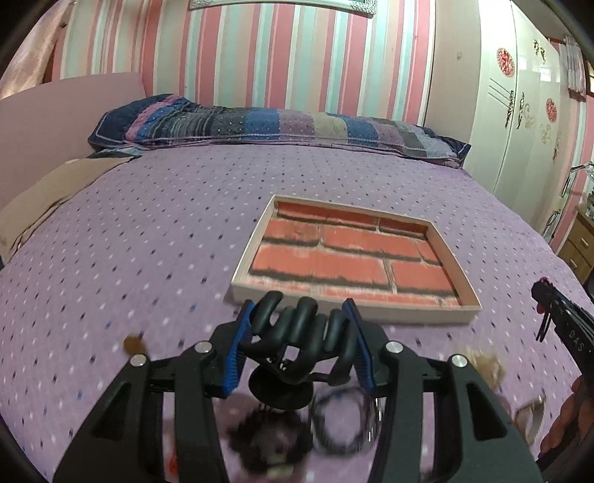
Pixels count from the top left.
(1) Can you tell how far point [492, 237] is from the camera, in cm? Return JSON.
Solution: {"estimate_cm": 46.6}
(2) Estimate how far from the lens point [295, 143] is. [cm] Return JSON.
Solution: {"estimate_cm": 98.0}
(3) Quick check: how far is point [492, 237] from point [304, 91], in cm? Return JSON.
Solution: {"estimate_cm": 150.3}
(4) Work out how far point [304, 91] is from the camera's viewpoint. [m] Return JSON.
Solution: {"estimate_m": 1.391}
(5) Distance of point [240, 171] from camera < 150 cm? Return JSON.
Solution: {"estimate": true}
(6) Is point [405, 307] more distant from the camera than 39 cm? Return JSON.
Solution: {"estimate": false}
